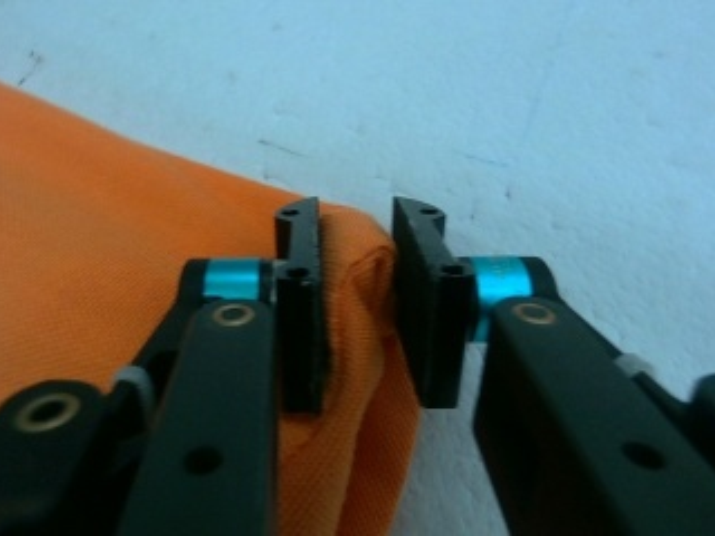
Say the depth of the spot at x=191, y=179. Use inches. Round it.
Looks like 5 inches.

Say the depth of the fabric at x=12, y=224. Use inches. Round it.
Looks like 4 inches.

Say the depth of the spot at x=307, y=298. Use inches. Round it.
Looks like 3 inches.

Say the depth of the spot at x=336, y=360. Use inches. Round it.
Looks like 3 inches.

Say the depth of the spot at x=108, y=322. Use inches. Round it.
Looks like 4 inches.

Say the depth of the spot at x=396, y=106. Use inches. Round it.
Looks like 5 inches.

